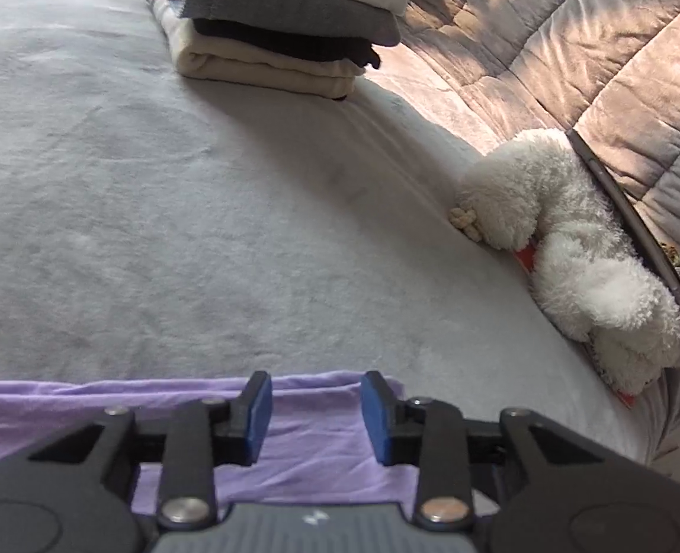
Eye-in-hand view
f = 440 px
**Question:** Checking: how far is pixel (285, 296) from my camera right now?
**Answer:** Roughly 9.3 inches.

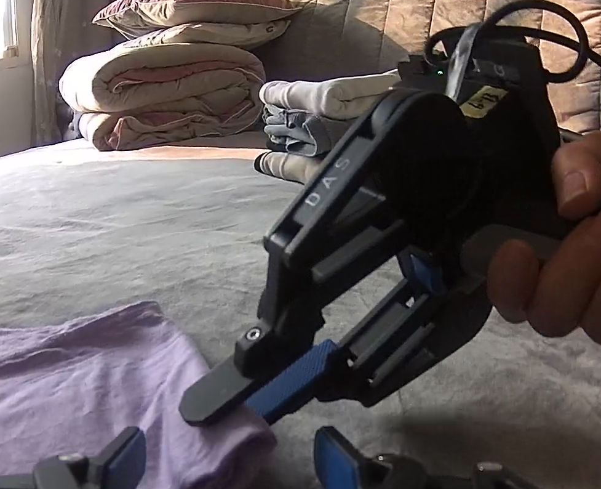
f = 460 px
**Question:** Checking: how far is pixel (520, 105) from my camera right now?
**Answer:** Roughly 6.2 inches.

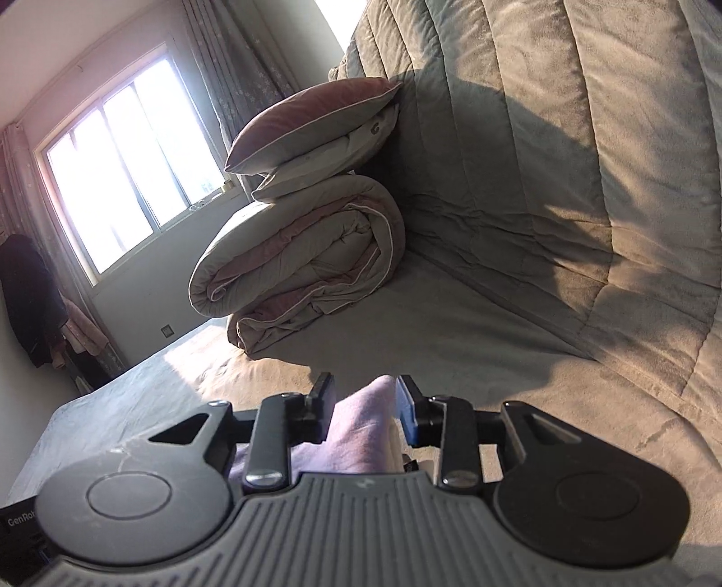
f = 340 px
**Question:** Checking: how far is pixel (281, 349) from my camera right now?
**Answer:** Roughly 27.8 inches.

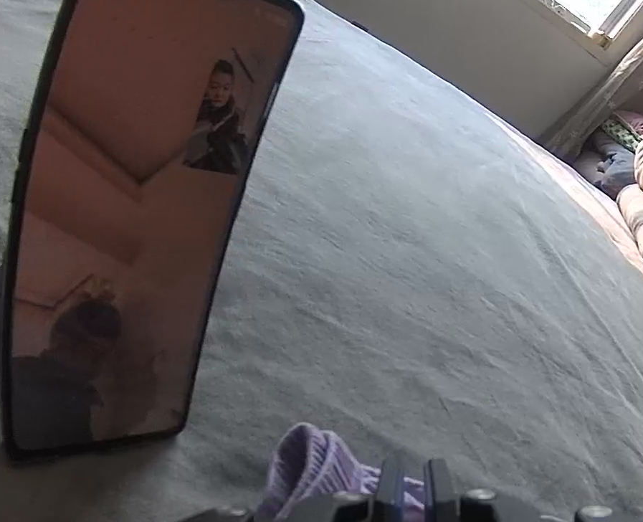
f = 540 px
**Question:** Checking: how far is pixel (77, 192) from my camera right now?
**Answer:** Roughly 5.7 inches.

